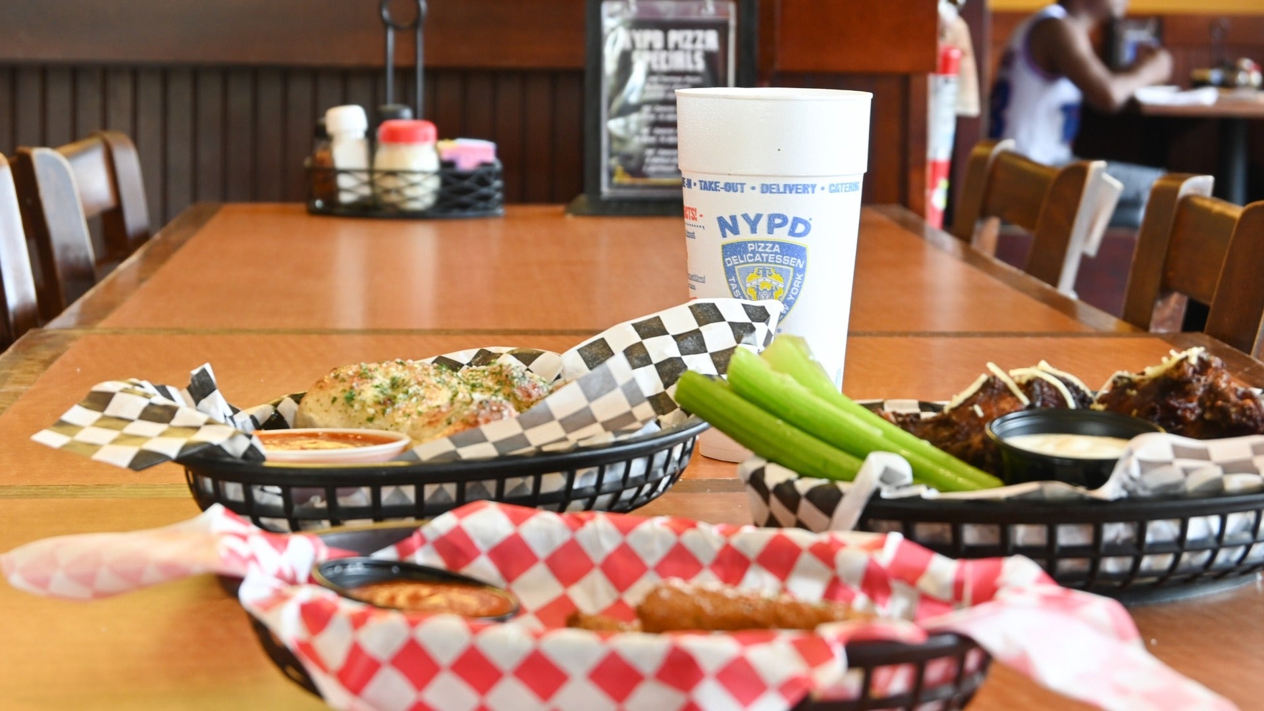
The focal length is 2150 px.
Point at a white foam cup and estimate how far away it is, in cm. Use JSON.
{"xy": [775, 204], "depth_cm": 94.2}
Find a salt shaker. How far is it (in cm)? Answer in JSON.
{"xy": [349, 152], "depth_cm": 217.1}
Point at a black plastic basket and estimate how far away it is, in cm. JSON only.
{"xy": [864, 657], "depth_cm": 63.5}
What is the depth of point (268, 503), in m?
0.812
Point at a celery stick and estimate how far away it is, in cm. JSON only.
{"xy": [829, 419], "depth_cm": 80.5}
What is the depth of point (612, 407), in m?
0.851
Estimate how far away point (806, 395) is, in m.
0.810
